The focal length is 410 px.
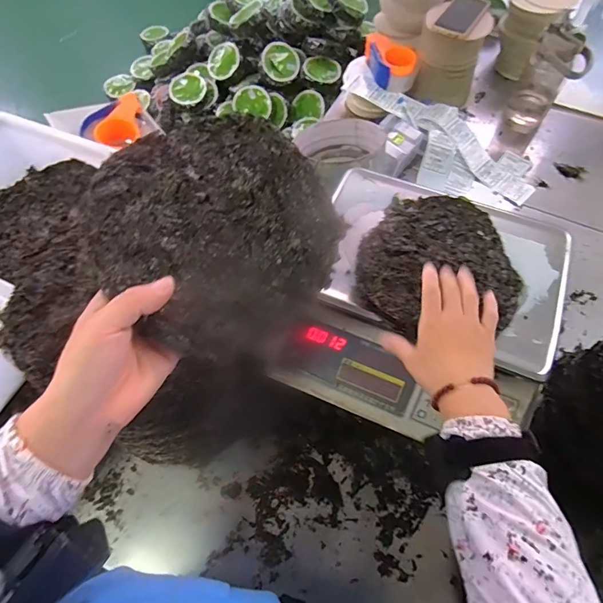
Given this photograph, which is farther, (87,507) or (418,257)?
(87,507)

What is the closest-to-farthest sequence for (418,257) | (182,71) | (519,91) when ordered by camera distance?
(418,257)
(519,91)
(182,71)

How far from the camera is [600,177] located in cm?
100.4

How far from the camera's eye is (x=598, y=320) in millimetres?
807

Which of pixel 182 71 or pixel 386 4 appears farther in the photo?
pixel 182 71

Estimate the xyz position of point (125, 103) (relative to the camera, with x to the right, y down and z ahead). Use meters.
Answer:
(-0.367, -0.413, 0.848)

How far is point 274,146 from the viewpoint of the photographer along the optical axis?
0.329 metres

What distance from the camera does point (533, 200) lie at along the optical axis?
975 millimetres

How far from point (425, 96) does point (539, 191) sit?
0.383 m

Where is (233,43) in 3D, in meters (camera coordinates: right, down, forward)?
(-0.304, -1.159, 1.825)

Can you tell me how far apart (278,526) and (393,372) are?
0.340 m

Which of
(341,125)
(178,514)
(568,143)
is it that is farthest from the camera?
(568,143)

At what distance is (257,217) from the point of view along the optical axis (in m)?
0.328

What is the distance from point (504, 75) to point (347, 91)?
501 millimetres

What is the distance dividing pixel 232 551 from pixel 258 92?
66.87 inches

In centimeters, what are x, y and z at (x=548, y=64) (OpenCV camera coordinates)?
(62.6, -59.9, 103.0)

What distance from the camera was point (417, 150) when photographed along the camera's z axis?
97.6cm

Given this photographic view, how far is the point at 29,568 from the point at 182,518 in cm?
44.9

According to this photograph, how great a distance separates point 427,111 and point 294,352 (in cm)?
77.9

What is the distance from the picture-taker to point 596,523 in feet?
1.593

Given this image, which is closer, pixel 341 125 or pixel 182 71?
pixel 341 125

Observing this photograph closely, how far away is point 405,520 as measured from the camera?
2.157 feet

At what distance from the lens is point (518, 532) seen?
27.9cm
